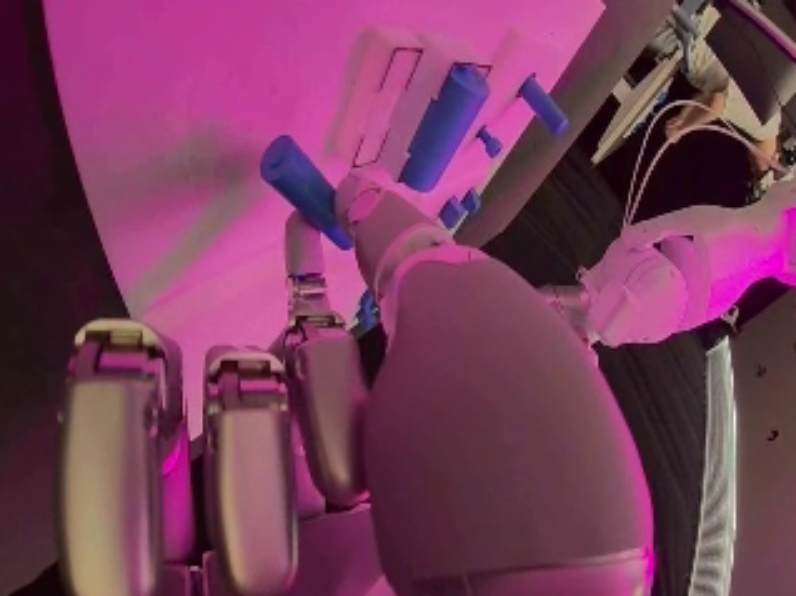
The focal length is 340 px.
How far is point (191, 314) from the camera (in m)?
0.172
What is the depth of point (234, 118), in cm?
10.9
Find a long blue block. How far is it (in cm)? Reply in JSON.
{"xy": [446, 126], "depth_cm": 16.1}
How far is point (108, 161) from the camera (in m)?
0.083
